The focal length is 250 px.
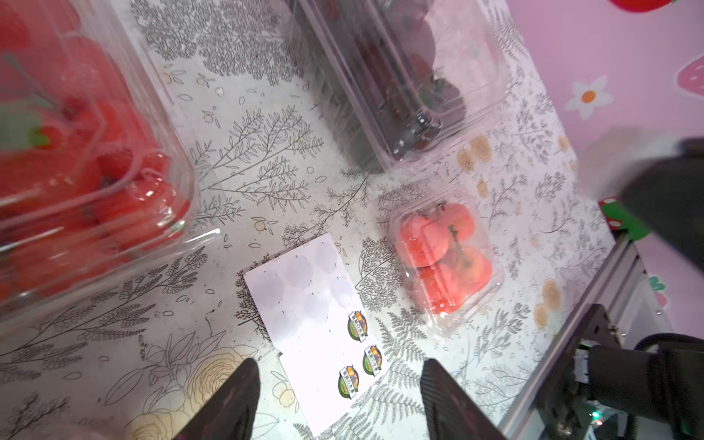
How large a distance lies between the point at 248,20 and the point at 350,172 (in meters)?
0.143

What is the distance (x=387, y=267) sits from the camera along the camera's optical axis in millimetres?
217

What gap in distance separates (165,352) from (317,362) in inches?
3.69

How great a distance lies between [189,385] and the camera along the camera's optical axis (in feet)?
0.471

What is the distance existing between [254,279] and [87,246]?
8.5cm

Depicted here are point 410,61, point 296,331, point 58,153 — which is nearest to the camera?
point 58,153

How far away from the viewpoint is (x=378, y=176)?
0.231 metres

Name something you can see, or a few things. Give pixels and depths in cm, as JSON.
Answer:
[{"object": "white sticker sheet", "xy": [304, 304], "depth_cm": 18.0}]

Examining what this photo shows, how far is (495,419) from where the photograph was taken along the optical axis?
9.38 inches

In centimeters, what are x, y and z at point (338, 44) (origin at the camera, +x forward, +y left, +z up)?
(16.3, 0.3, 11.4)

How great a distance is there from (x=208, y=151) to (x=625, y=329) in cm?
57.5

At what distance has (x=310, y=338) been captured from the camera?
0.582ft

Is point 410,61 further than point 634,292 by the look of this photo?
No

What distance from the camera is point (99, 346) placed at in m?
0.131

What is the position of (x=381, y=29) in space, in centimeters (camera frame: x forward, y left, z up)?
(14.8, -2.3, 11.2)

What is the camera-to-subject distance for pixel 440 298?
0.629 feet

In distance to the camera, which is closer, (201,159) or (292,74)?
(201,159)

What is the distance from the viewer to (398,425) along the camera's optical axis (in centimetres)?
19.5
